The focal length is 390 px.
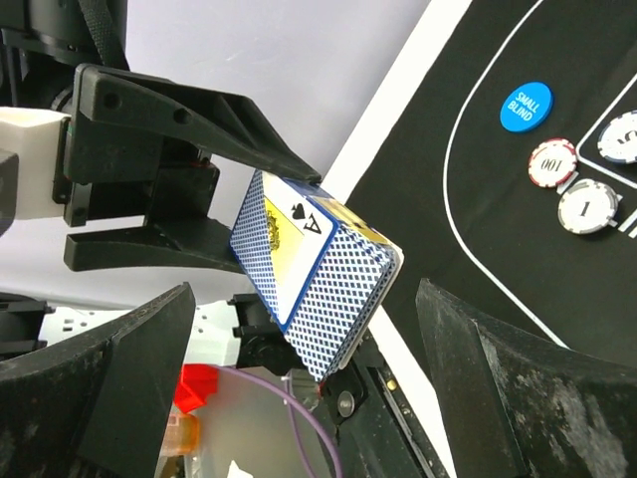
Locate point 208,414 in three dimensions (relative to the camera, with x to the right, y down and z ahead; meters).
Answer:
(-0.239, 0.368, 0.822)

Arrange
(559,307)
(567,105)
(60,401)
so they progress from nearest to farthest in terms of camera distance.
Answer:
(60,401)
(559,307)
(567,105)

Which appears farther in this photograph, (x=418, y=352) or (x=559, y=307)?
(x=418, y=352)

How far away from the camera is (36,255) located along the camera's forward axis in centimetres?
63.5

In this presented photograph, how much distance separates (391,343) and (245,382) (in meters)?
0.377

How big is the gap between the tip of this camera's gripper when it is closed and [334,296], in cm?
2.2

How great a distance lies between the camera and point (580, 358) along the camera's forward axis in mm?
79

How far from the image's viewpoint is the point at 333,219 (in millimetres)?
171

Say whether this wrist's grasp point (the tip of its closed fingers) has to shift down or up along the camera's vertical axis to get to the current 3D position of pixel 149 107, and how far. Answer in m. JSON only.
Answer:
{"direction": "up", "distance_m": 0.085}

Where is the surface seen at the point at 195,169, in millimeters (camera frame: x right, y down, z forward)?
(-83, -47, 259)

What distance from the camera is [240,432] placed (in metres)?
0.694

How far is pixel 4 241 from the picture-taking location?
0.604 m

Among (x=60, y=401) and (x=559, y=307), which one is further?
(x=559, y=307)

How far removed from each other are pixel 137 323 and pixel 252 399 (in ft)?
2.102

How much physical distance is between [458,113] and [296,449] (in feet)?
1.629

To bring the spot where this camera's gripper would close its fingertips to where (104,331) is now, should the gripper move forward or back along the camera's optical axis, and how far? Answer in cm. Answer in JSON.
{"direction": "back", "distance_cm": 5.0}

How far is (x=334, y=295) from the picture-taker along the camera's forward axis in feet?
0.547

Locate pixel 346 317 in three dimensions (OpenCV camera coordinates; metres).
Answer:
(0.010, 0.031, 0.160)

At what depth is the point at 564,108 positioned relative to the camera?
352 mm

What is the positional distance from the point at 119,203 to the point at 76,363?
0.606ft

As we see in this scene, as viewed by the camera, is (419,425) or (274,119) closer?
(419,425)

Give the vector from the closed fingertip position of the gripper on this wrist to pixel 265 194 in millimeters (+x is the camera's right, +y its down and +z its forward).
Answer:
(-26, -46, 72)

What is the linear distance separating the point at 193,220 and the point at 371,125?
1.308 ft

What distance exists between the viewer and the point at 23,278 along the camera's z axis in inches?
25.63

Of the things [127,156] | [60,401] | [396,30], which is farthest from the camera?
[396,30]

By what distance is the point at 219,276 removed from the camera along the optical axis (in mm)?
782

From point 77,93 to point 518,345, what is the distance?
0.207 m
